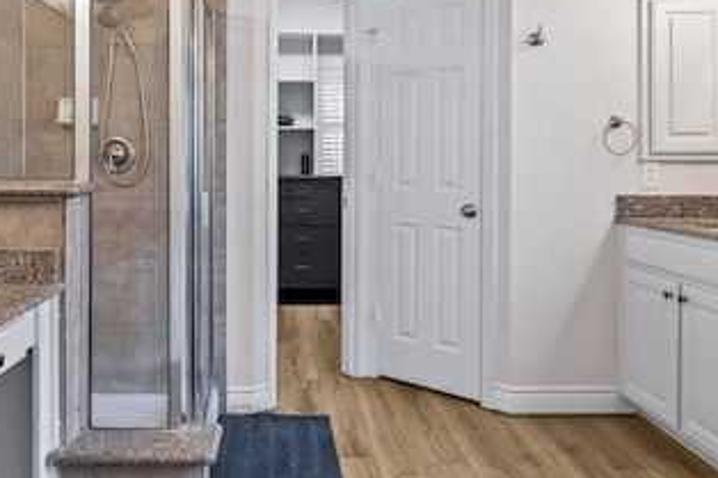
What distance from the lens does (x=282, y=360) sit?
4162 mm

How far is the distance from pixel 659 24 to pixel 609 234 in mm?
942

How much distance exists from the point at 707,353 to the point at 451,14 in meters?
1.81

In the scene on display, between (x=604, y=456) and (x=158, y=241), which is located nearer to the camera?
(x=158, y=241)

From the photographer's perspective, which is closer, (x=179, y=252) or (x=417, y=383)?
(x=179, y=252)

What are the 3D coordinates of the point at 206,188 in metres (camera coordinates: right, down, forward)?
(-0.62, -0.20, 2.85)

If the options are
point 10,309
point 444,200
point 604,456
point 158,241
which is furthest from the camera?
point 444,200

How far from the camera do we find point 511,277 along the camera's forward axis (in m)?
3.33

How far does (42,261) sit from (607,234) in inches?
96.4

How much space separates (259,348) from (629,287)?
1.62 meters

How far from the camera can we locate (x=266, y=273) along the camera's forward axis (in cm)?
325

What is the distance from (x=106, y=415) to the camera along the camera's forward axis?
2.16m

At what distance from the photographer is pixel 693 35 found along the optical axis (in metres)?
3.29

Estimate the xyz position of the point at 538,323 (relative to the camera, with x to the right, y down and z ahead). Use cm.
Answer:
(78, 37, 336)

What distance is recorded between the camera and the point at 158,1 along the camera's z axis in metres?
2.18

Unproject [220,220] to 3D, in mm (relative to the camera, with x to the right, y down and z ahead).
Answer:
(-626, -84, 3182)

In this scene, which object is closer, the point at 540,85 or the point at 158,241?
the point at 158,241

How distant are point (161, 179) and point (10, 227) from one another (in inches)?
19.1

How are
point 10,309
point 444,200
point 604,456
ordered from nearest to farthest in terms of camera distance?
point 10,309 < point 604,456 < point 444,200

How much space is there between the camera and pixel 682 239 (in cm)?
281

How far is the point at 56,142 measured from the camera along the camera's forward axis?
7.11ft

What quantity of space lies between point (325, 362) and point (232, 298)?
1085mm

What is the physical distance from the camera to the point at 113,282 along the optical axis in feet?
7.15
